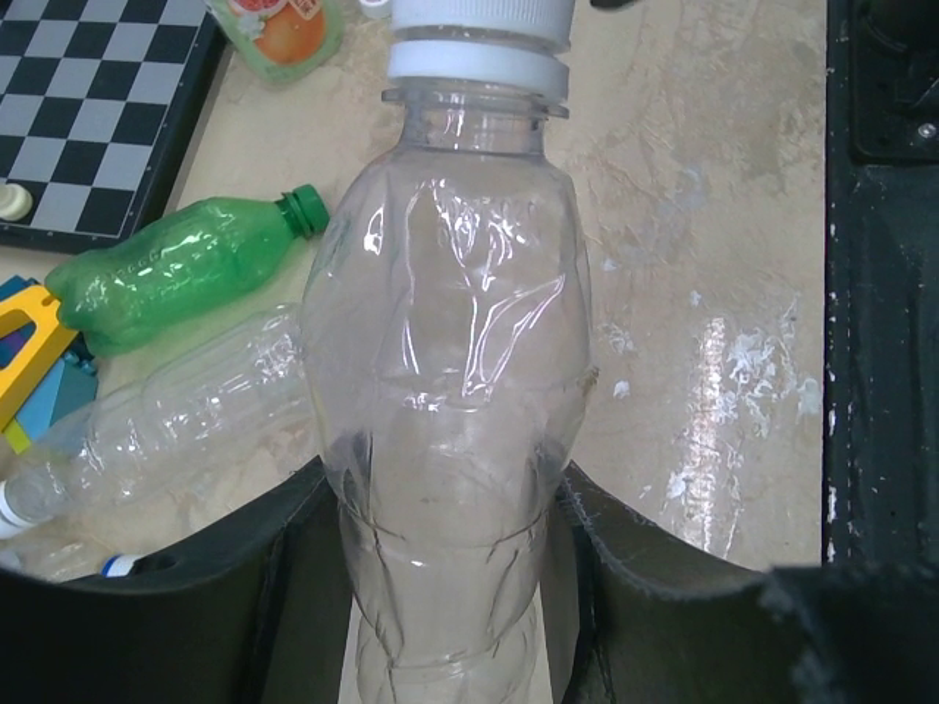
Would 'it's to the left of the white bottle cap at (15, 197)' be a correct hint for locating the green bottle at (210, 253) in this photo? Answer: No.
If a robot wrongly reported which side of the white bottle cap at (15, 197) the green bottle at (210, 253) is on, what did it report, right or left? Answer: Left.
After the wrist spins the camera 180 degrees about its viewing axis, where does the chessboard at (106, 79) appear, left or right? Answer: Right.
